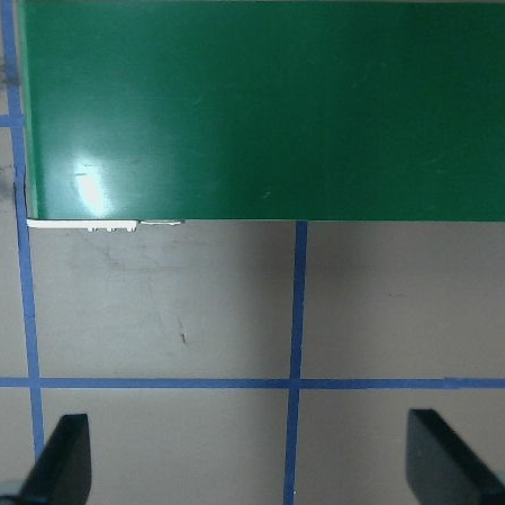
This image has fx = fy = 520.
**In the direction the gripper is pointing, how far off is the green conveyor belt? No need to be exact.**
22 cm

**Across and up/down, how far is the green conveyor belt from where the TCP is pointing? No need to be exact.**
right by 5 cm, up by 12 cm

